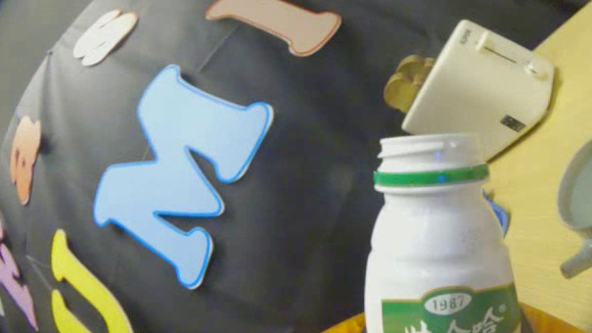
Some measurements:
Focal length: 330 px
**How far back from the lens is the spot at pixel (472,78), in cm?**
The distance between the lens and the spot at pixel (472,78) is 33.4 centimeters.

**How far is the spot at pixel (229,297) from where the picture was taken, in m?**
Relative to the camera, the spot at pixel (229,297) sits at a depth of 0.537 meters.

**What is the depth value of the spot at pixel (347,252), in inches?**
In camera coordinates, the spot at pixel (347,252) has a depth of 20.6 inches.

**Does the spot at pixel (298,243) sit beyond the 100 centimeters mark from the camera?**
No.

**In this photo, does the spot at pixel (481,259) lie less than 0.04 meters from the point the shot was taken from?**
No.

